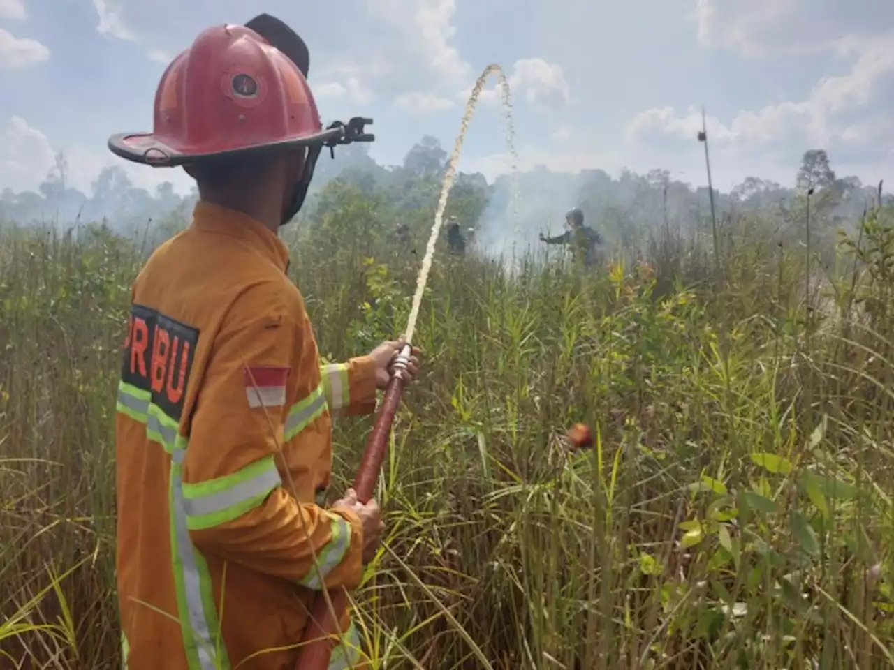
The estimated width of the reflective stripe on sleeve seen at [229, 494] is 5 cm.
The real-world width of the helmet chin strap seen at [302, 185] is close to 2 cm.
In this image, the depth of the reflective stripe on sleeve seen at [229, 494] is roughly 120 cm.
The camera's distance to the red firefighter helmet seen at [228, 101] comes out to 136 cm.
